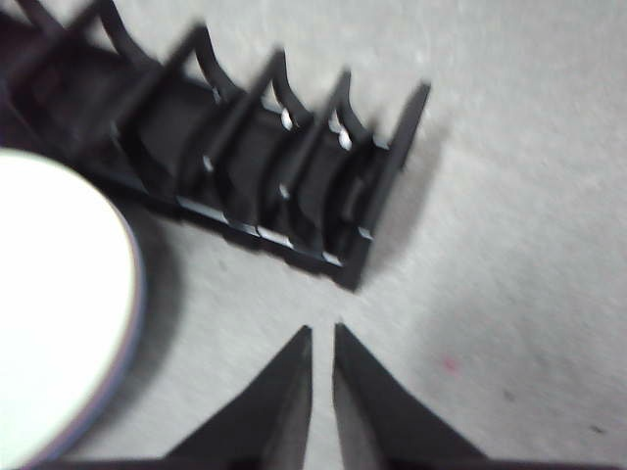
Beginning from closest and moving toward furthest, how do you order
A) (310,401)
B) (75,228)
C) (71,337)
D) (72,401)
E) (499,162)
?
(310,401)
(72,401)
(71,337)
(75,228)
(499,162)

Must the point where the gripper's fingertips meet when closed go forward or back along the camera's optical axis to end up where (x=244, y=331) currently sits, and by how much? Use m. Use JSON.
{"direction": "forward", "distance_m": 0.157}

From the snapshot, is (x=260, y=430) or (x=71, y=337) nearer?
(x=260, y=430)

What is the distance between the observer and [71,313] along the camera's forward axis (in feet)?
0.898

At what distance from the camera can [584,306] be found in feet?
0.966

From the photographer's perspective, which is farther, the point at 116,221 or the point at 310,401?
the point at 116,221

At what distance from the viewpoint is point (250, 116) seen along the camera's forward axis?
0.887 ft

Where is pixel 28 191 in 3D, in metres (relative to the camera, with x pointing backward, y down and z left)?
(-0.298, -0.028, 0.197)

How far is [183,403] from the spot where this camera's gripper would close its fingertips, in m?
0.173

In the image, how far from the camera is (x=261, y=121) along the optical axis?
1.070ft

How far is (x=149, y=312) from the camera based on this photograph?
11.15 inches

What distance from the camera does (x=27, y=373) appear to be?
25.7 centimetres

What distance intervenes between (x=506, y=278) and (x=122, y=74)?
0.310m

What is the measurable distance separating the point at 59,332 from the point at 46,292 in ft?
0.095

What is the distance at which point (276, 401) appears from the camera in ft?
0.266

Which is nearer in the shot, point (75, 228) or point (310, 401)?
point (310, 401)

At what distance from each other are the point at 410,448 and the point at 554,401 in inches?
9.63

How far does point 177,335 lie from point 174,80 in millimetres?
163

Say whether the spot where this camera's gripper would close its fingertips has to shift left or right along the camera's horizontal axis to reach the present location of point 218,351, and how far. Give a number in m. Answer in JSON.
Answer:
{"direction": "left", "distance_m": 0.064}

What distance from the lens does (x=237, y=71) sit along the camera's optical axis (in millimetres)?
382

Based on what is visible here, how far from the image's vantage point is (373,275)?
0.986ft

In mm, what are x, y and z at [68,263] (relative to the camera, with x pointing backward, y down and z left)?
(-288, 20, 164)

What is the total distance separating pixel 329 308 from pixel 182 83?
0.204m

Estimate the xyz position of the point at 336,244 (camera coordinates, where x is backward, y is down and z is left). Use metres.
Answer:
(-0.288, 0.007, -0.010)

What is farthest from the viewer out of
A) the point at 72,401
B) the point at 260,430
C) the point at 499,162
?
the point at 499,162

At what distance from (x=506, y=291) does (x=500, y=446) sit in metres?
0.097

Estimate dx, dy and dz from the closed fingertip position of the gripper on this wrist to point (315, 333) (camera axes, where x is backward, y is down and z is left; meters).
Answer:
(-0.158, 0.034, 0.004)
